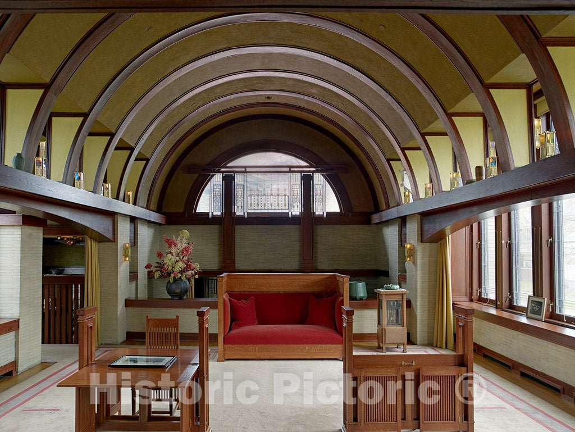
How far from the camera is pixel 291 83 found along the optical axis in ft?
34.1

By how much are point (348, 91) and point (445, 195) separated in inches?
121

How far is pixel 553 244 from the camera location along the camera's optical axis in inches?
274

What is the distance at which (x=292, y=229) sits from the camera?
13.1 m

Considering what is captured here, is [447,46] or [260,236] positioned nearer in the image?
[447,46]

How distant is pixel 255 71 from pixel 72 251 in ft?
23.0

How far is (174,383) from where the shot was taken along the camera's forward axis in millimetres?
4066

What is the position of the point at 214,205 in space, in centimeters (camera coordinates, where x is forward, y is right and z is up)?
(1312, -208, 29)

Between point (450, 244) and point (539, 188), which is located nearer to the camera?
point (539, 188)

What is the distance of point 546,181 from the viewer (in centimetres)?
485

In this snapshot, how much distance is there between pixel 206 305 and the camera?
9.65m

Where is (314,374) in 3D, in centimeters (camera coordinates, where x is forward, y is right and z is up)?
(699, 42, -241)

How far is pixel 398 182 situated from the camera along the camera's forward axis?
10.5 metres

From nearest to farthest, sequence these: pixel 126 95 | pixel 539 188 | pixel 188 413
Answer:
pixel 188 413 → pixel 539 188 → pixel 126 95

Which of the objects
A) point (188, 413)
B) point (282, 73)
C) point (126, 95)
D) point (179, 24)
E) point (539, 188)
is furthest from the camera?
point (282, 73)

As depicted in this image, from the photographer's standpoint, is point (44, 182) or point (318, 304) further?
point (318, 304)

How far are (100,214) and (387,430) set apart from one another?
665 centimetres

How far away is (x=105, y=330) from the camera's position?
938 cm

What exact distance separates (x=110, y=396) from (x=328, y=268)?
8.59 meters

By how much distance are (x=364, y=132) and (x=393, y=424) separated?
23.1 feet

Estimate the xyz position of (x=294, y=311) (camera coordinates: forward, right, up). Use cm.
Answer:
(863, 13, -180)

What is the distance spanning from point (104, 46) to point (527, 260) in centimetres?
732

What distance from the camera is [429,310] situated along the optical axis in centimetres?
938
